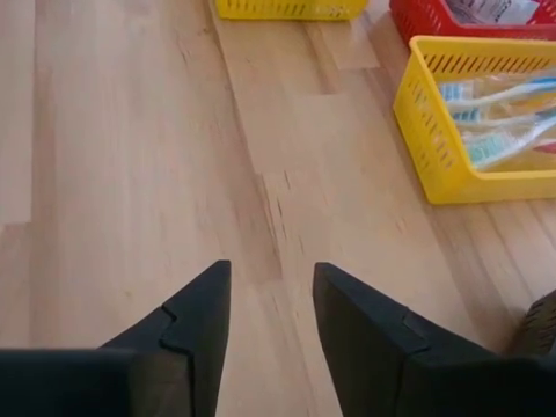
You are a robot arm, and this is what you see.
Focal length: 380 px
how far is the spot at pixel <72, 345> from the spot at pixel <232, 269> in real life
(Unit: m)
0.093 m
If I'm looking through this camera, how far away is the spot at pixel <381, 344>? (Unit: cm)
6.7 cm
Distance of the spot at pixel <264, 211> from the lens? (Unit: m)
0.242 m
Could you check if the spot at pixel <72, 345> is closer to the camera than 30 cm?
Yes
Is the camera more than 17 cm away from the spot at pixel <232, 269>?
Yes
